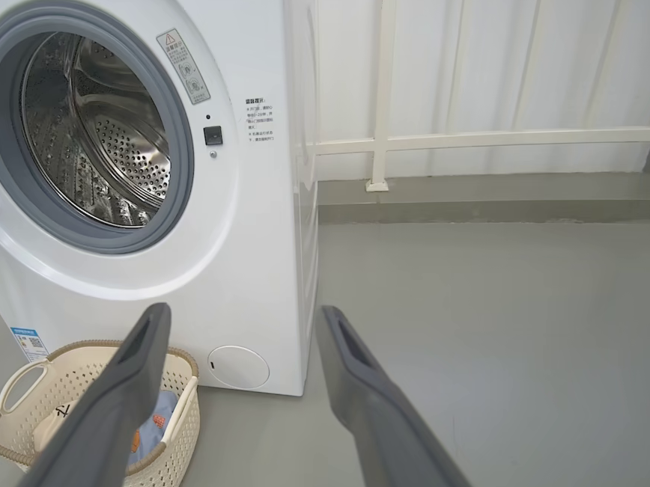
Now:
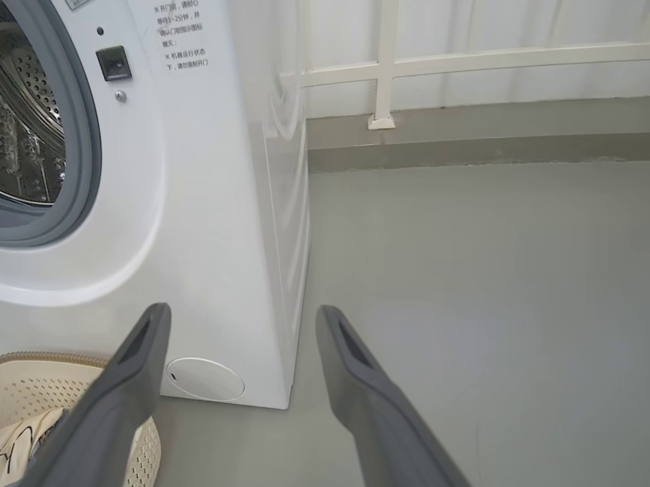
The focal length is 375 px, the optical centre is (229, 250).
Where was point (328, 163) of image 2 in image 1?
[333, 216]
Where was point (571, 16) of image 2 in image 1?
[531, 108]
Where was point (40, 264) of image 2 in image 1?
[123, 268]
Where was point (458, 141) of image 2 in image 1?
[442, 203]
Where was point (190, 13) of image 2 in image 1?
[267, 112]
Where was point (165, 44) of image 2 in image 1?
[249, 127]
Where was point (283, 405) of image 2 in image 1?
[299, 392]
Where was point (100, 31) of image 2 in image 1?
[208, 116]
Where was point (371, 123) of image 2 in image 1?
[369, 186]
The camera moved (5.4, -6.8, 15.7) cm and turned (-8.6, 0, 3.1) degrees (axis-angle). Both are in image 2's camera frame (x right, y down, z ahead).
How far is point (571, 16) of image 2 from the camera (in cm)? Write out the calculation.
Match in image 1: (531, 108)
Lens distortion: too large to triangulate
Depth by eye ≈ 83.0 cm
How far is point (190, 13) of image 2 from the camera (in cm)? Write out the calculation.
Match in image 1: (267, 112)
Lens distortion: small
With the camera's turn undone = (267, 112) rotated by (8.6, 0, -3.1) degrees = (260, 42)
Disparity in x = 260 − 190 = 70 px
Pixels from centre = 260 − 229 = 31 px
Depth = (focal length × move right − pixels from centre × move ahead) ÷ disparity = (375 × 5.4 − 31 × 15.7) ÷ 70 = (2025 − 486.7) ÷ 70 = 1538.3 ÷ 70 = 22.0 cm
